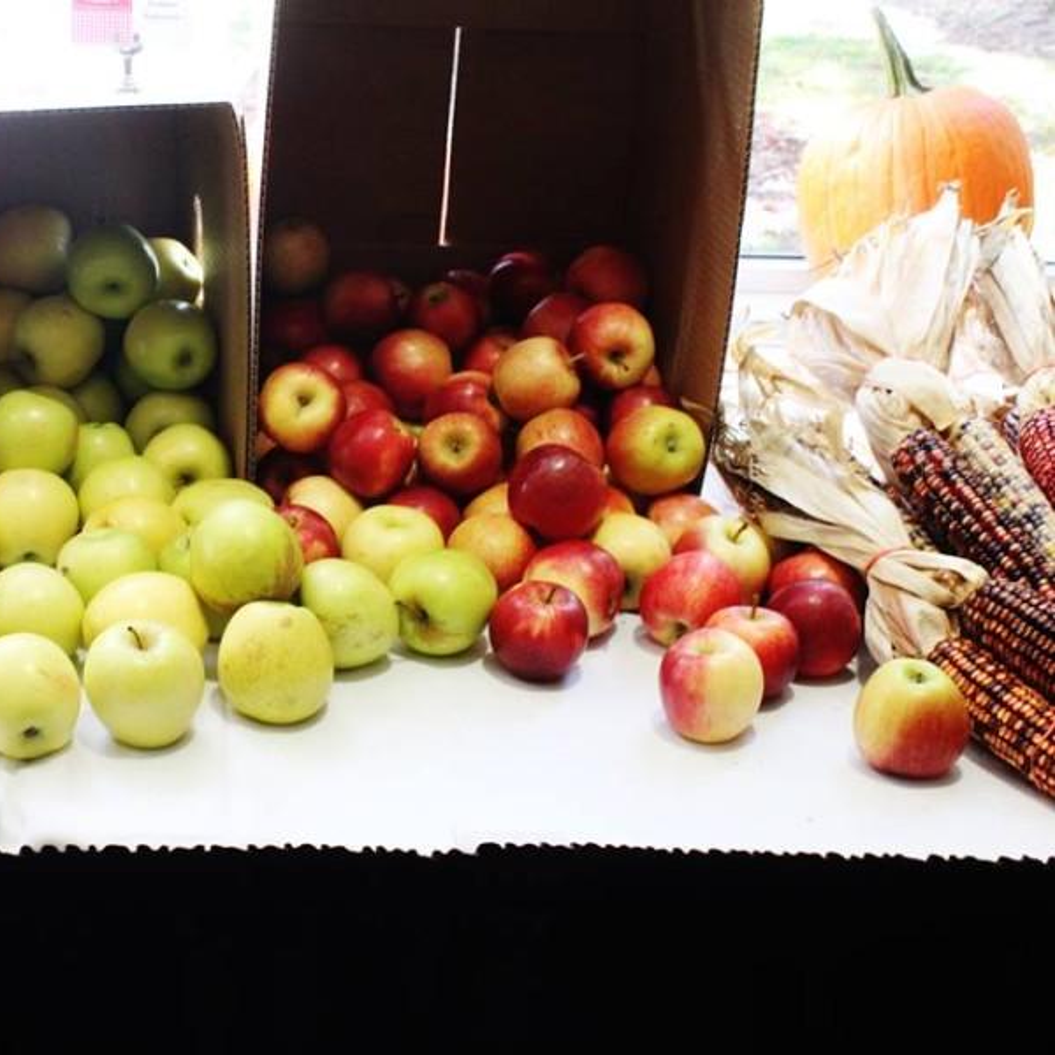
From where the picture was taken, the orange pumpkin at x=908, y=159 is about 179 centimetres away.
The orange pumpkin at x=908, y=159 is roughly 17 centimetres across.
